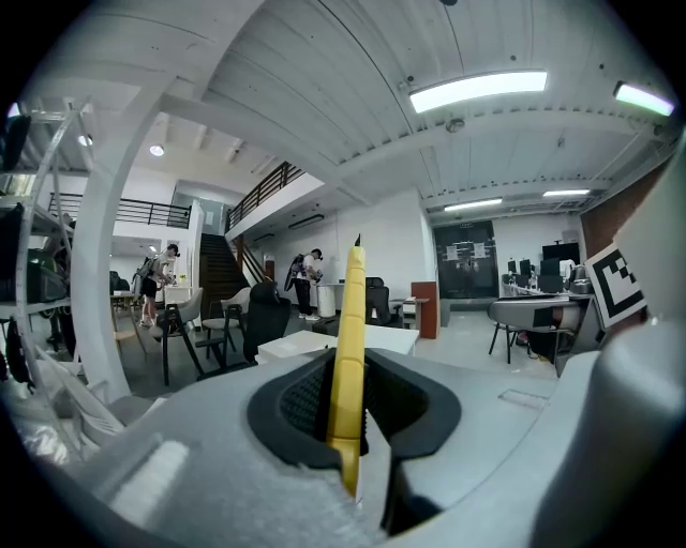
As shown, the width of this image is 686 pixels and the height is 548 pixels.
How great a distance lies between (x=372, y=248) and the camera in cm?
335.8

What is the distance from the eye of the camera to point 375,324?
256.7cm

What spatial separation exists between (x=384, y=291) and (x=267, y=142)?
2529 mm

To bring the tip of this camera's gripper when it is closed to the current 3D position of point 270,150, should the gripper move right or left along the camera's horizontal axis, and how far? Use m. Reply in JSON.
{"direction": "left", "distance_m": 0.891}

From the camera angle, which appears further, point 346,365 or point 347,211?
point 347,211

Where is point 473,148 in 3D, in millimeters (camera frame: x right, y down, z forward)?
(1851, -1757, 1634)

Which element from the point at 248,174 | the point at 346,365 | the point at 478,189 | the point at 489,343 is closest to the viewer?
the point at 346,365

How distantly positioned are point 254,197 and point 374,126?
4079 millimetres

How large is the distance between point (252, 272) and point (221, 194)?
10.066 ft

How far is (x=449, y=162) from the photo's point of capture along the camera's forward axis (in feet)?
6.71

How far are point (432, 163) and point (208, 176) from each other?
18.206 feet

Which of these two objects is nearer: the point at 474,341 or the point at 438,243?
the point at 474,341

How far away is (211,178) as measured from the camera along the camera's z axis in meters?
3.54

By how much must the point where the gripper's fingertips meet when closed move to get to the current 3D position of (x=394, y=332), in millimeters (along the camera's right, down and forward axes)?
(327, 378, 916)

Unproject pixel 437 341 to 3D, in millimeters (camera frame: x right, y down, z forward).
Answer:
(1562, 1242, 2378)

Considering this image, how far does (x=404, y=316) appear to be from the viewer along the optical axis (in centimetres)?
252.6

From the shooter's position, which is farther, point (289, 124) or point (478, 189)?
point (478, 189)

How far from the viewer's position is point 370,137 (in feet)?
5.68

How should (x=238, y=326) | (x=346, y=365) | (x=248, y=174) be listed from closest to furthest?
(x=346, y=365), (x=238, y=326), (x=248, y=174)

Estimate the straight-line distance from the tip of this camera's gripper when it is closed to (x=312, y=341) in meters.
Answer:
0.75

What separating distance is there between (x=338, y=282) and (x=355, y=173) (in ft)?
7.39

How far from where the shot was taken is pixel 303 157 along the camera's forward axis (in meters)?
1.78

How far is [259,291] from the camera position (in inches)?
46.08

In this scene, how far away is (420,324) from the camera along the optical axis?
8.605 feet

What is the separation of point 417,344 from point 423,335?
0.27m

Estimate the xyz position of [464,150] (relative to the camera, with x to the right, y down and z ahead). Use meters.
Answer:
(1.748, -1.746, 1.720)

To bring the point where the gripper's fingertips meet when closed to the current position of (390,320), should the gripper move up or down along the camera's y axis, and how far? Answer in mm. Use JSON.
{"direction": "down", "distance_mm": 808}
